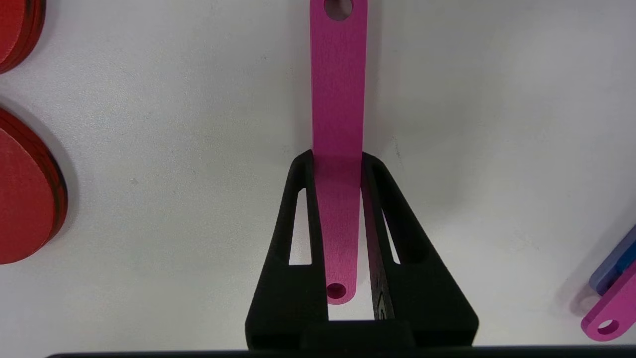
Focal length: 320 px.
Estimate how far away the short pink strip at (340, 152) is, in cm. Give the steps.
Physical size ≈ 1.7 cm
Endpoints: (312, 152), (361, 152)
Apparent size = 361 - 312 = 49 px
Depth = focal length × physical size / apparent size = 320 × 1.7 / 49 = 11.1 cm
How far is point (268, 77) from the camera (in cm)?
11.4
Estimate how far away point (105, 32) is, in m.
0.11
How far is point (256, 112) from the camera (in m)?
0.12
